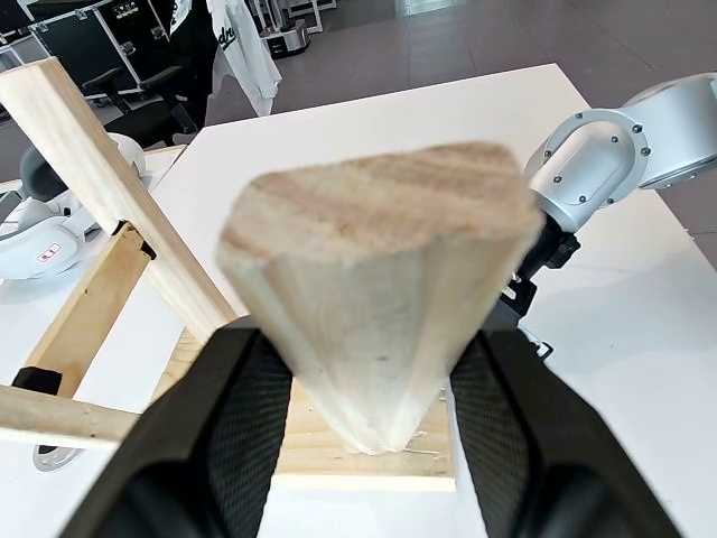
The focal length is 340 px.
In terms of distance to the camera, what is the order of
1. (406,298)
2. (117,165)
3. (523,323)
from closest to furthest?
(406,298)
(117,165)
(523,323)

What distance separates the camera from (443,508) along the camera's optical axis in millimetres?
202

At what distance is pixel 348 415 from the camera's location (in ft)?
0.317

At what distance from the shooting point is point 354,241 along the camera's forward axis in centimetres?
6.1

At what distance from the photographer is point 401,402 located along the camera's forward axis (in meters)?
0.091

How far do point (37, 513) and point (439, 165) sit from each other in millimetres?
367

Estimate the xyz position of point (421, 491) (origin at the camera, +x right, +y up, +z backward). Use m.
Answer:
(0.035, -0.123, -0.211)

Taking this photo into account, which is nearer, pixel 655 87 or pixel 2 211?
pixel 655 87

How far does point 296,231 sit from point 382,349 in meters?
0.030

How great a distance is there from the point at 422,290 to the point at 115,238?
0.183 metres

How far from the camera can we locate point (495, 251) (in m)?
0.061

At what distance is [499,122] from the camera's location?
49.3cm

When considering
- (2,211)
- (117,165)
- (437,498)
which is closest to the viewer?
(117,165)

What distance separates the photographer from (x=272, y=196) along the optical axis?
6.8 centimetres

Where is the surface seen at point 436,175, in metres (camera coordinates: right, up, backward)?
(0.014, 0.023, -0.067)

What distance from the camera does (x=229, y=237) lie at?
6.4cm

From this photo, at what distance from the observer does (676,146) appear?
219mm

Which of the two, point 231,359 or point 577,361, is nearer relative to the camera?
point 231,359

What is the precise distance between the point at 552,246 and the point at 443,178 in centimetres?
20.2

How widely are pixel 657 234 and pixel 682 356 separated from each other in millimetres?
130

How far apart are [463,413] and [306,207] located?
5.8 cm

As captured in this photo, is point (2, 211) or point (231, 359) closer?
point (231, 359)

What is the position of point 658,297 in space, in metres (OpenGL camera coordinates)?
(0.234, -0.003, -0.273)
